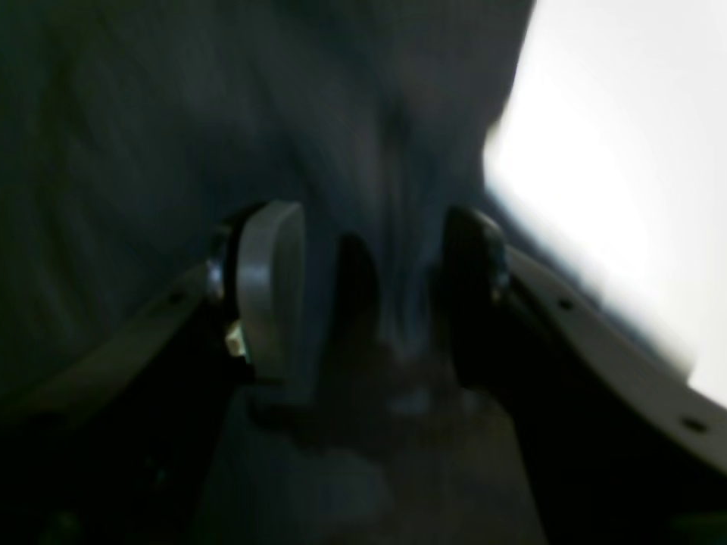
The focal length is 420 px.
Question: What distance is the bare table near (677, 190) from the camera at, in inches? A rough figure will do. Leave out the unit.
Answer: 6

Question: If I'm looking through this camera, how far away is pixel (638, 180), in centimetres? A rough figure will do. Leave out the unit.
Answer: 15

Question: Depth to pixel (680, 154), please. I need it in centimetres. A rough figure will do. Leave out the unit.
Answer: 15

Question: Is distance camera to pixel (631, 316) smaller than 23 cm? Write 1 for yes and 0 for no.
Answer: 1

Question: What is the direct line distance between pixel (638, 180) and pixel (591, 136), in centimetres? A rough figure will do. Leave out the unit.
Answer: 2

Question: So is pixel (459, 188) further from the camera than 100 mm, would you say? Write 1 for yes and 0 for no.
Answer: 1

